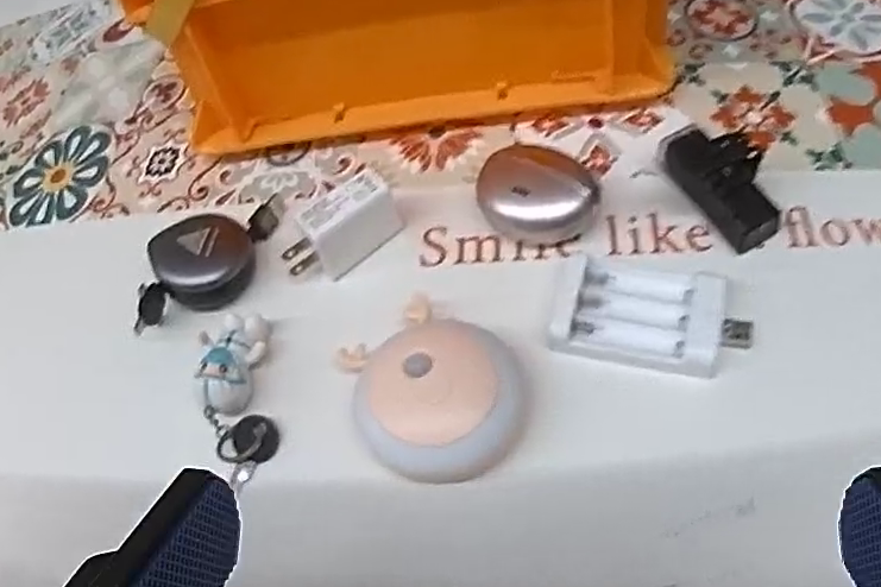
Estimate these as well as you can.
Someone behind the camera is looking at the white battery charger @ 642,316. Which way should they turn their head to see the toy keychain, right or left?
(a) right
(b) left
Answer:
b
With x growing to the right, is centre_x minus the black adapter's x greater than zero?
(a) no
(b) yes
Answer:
a
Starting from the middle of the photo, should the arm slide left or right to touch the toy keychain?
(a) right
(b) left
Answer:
b
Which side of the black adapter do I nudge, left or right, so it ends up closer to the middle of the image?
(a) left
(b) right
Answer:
b
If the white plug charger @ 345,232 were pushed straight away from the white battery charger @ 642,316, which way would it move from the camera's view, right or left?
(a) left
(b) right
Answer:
a
